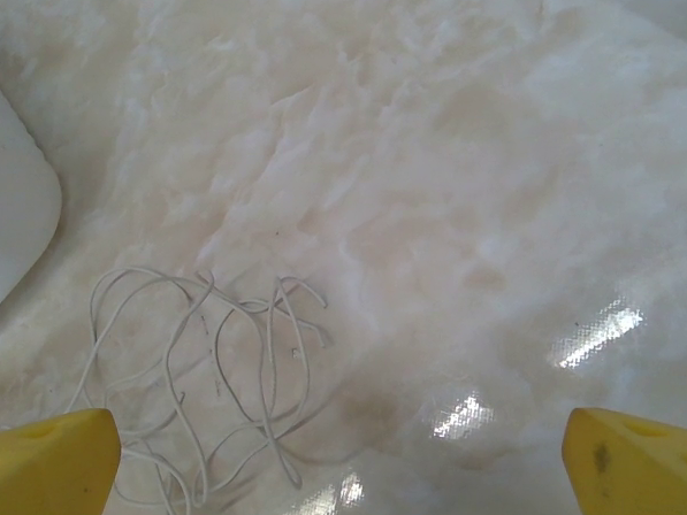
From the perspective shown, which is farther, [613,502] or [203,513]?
[203,513]

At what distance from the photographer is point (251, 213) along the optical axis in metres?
0.21

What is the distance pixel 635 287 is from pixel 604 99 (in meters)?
0.07

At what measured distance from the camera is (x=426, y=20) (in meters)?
0.21

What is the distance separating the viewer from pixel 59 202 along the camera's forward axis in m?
0.25

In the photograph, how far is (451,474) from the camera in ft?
0.52

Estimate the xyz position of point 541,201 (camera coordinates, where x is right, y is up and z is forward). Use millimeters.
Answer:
(75, 21, 171)

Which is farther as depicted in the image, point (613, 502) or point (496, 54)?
point (496, 54)

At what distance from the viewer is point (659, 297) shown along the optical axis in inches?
5.90

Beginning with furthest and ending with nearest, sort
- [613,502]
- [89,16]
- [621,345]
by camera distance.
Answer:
[89,16]
[621,345]
[613,502]

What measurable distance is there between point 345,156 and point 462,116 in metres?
0.05

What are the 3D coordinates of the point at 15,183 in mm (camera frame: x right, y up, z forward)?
(-164, 37, 223)

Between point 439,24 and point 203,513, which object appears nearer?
point 203,513

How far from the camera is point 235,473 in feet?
0.60

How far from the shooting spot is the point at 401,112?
201 millimetres

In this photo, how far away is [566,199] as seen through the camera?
0.551 feet

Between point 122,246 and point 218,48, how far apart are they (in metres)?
0.12

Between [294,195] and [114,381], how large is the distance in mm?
125

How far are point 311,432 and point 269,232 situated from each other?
3.49 inches

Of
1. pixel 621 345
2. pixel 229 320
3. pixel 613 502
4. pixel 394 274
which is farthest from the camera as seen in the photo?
pixel 229 320

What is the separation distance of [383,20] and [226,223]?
4.88 inches

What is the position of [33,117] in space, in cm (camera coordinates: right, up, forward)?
(-20.3, 9.2, 29.2)

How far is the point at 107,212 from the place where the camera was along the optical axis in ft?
0.81
